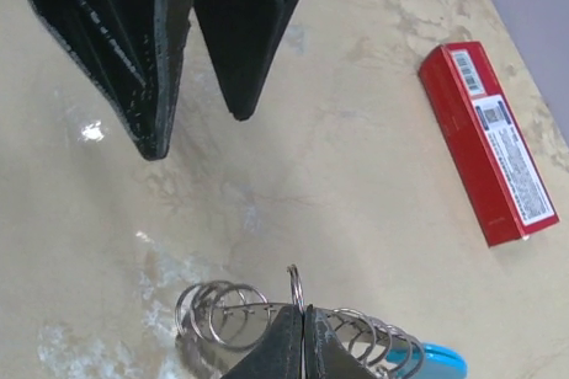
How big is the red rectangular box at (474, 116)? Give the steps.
Real size ≈ 18.8 cm
Edges: (444, 43), (525, 237)
Size in the image = sqrt((525 - 444)^2 + (237 - 43)^2) = 210 px
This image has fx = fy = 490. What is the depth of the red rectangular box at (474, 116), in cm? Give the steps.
Depth = focal length * real size / size in the image = 490 * 18.8 / 210 = 43.9 cm
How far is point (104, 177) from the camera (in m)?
0.349
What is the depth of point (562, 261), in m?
0.477
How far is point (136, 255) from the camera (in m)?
0.346
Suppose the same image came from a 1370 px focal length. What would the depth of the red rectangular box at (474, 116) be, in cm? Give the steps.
Depth = focal length * real size / size in the image = 1370 * 18.8 / 210 = 122.6 cm
